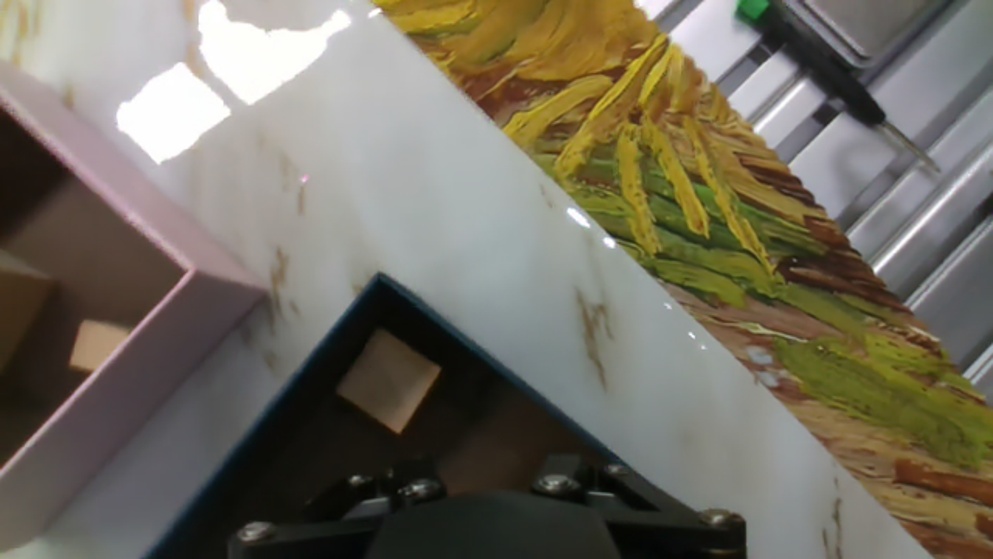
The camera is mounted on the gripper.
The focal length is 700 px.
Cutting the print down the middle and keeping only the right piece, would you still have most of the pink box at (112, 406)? No
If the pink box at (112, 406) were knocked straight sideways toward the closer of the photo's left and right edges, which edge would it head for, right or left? Left
